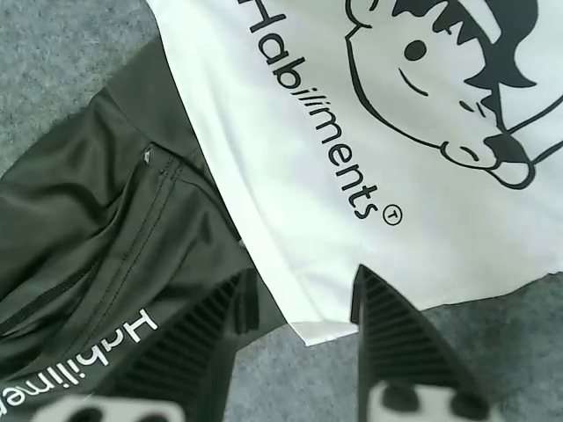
Query: How far would I have to move to get from point column 409, row 136 to the white shirt near column 263, row 175 in a straight line? I need it in mm. Format: JSON
Result: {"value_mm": 84}
Query: How far would I have to move to get from point column 71, row 294 to point column 47, row 395 in a straight line? I need it in mm. Format: JSON
Result: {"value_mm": 68}
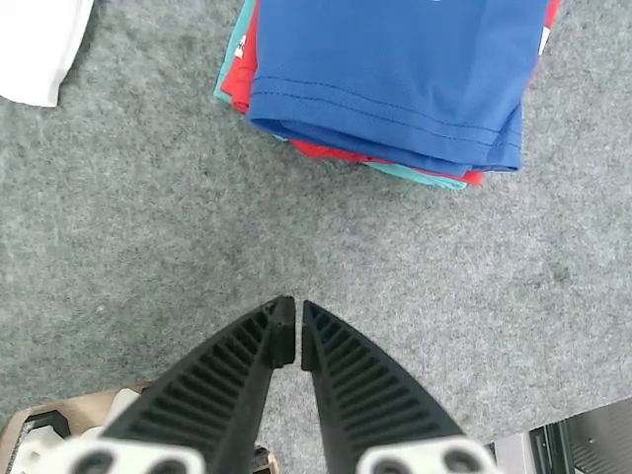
Query: How far would I have to move to get from point column 362, row 419 to the white shirt near column 39, row 44 in a straight line? I need it in mm. Format: JSON
Result: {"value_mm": 229}
Query: How far would I have to move to get from point column 98, row 44 to point column 261, row 114 in a straight line? I need it in mm. Format: JSON
Result: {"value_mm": 101}
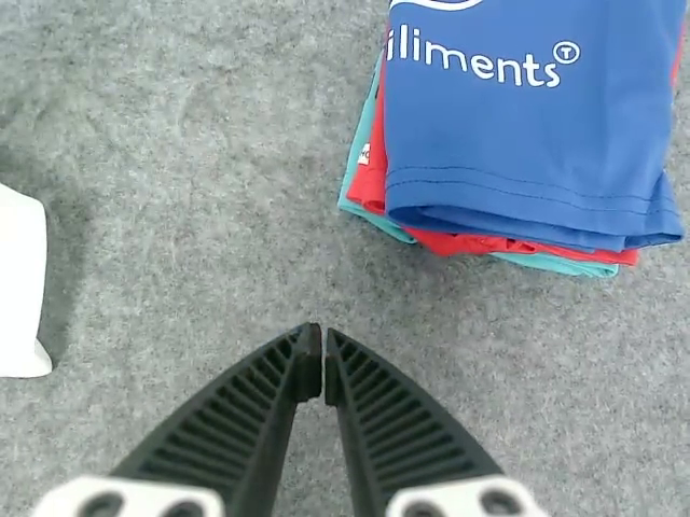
Query: How far would I have to move to get from the blue shirt near column 528, row 119 to point column 392, row 217 in a straight line? I need it in mm. Format: JSON
Result: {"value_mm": 76}
Query: How far would I have to move to get from point column 673, row 27 to point column 405, row 293 in a straight line? I need it in mm. Format: JSON
Result: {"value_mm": 184}
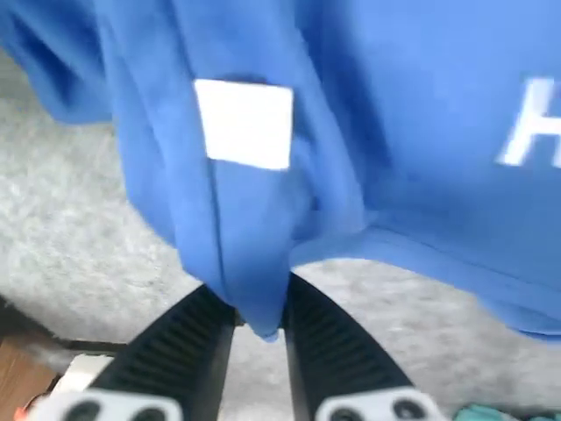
Query: How far would I have to move to get from point column 28, row 108 to point column 65, row 340 in a straight line? I need it in mm. Format: JSON
Result: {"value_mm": 165}
Query: How far would I have to move to get from point column 252, row 353 to point column 330, row 308 in a straight line? I need it in mm. Format: JSON
Result: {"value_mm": 140}
